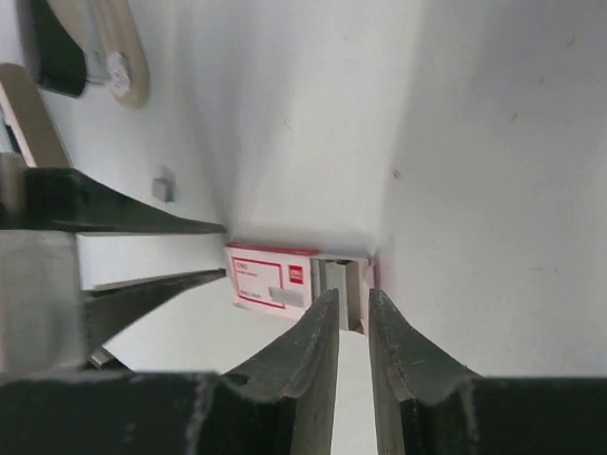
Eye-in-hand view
Distance from the fingertips to the stapler near column 79, row 39: 24 cm.
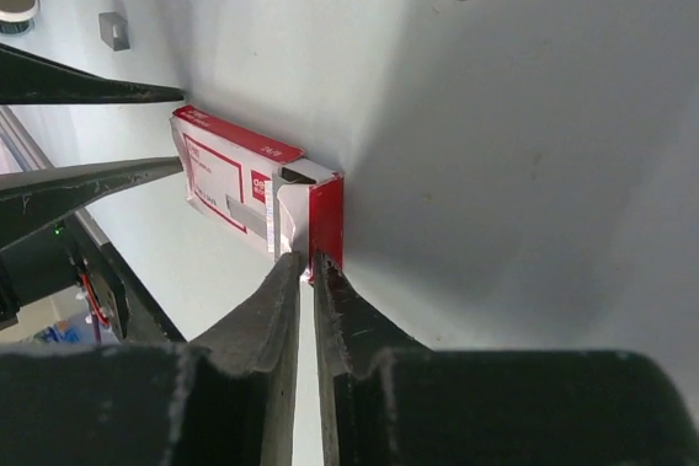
Distance from the fingertips to the red-and-white box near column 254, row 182: 3 cm.
